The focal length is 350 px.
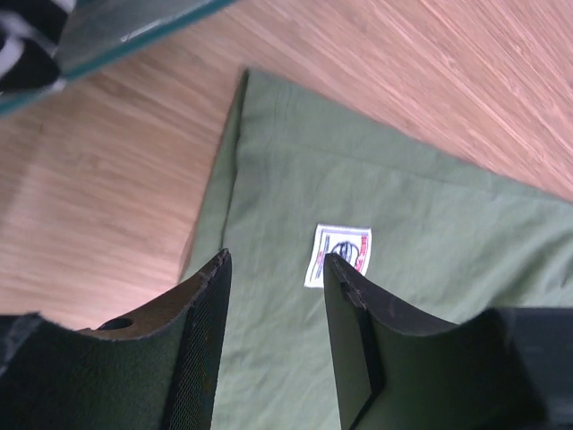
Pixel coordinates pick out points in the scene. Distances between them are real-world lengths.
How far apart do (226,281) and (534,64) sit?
10.15 inches

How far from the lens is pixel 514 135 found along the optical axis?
25.2 centimetres

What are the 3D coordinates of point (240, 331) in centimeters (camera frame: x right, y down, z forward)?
(-2.8, 6.8, 20.9)

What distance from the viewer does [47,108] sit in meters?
0.145

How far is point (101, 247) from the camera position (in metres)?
0.167

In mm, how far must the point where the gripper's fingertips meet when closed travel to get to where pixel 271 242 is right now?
52

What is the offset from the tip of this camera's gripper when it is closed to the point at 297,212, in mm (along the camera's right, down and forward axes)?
(9, -21, 52)

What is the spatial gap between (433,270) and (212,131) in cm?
18.6

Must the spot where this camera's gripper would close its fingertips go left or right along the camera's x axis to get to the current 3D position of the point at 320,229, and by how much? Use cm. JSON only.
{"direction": "right", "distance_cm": 2.3}

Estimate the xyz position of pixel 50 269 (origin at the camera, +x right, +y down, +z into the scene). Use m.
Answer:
(-0.110, 0.024, 0.161)

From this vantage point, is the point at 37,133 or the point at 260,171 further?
the point at 260,171

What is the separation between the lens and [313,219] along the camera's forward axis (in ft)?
0.679

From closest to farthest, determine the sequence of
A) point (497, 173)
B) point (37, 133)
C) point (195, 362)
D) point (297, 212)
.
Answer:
point (195, 362), point (37, 133), point (297, 212), point (497, 173)

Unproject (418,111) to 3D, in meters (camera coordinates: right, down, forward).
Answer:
(0.081, -0.065, 0.215)

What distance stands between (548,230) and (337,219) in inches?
8.34

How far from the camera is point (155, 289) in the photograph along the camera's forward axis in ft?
0.599

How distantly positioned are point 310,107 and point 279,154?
30mm

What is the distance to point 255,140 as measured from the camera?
0.595 ft

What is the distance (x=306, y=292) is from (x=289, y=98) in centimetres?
11.5

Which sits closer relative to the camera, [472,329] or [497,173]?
[472,329]

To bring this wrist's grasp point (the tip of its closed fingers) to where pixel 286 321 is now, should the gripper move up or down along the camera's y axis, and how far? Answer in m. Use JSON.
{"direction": "down", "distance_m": 0.047}

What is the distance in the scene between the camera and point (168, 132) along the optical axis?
165 mm

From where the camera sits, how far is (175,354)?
71 millimetres

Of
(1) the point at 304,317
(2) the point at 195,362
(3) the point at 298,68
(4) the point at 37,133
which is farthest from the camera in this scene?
(1) the point at 304,317

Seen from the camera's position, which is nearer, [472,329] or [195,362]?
[472,329]

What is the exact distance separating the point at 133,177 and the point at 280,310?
0.373 feet

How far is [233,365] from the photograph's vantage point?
0.213 m
